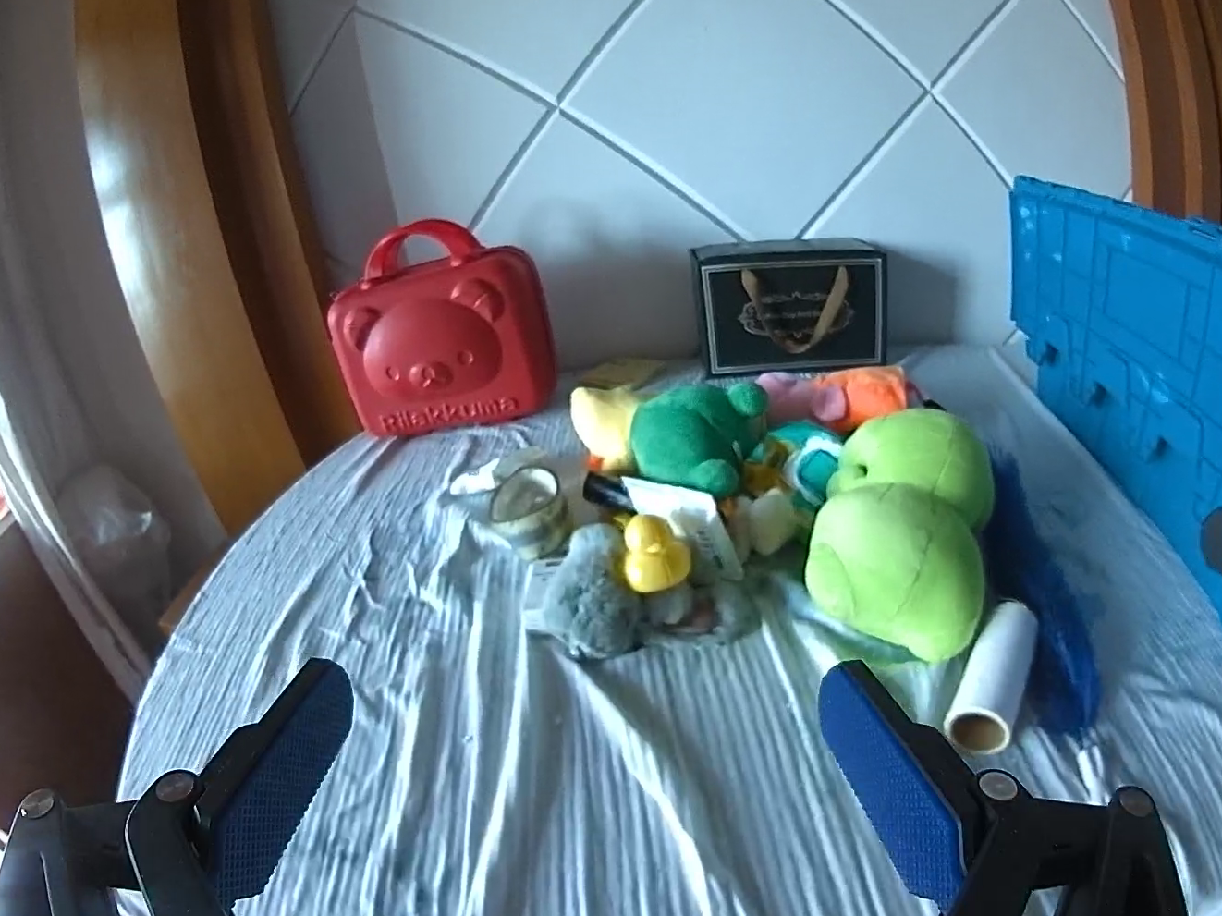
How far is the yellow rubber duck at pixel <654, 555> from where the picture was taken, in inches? 15.0 inches.
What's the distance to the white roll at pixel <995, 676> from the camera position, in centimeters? 27.6 centimeters.
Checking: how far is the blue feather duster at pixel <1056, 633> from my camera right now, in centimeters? 28.7 centimeters.
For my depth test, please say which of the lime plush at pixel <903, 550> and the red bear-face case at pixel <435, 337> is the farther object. The red bear-face case.
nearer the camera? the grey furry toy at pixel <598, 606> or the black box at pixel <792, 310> The grey furry toy.
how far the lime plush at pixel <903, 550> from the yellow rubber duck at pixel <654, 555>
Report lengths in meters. 0.165 meters.
